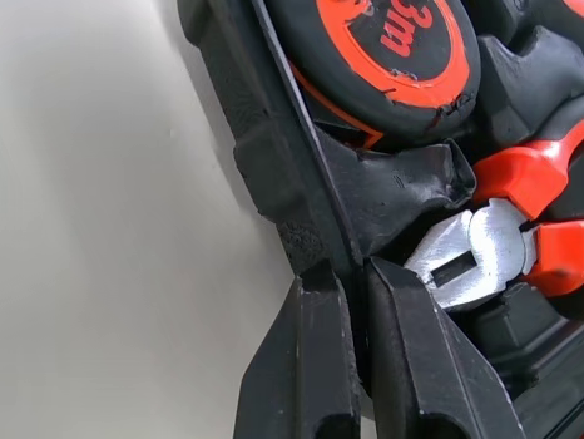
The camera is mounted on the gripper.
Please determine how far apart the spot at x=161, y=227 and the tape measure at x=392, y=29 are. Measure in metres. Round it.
~0.07 m
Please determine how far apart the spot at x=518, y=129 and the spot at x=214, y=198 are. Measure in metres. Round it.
~0.08 m
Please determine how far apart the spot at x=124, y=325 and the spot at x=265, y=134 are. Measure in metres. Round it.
~0.05 m
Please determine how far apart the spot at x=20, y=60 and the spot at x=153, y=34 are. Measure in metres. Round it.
~0.03 m
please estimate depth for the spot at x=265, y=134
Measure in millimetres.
Somewhere near 97 mm.
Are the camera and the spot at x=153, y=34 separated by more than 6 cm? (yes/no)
Yes
